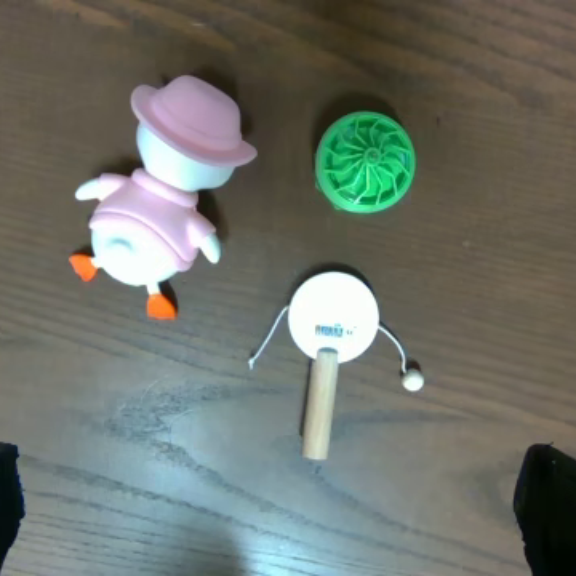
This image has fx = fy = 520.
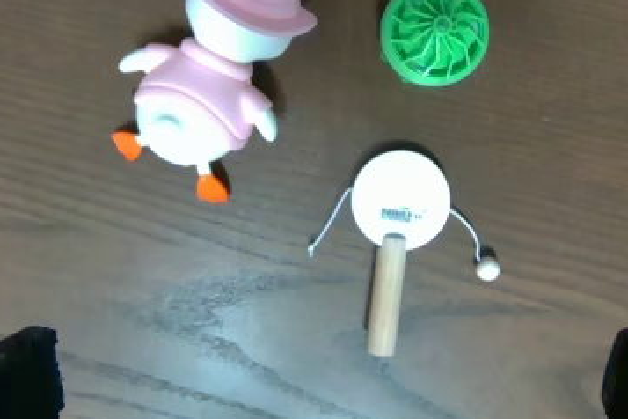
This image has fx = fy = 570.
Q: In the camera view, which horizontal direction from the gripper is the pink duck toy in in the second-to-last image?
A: left
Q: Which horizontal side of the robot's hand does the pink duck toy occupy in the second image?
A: left
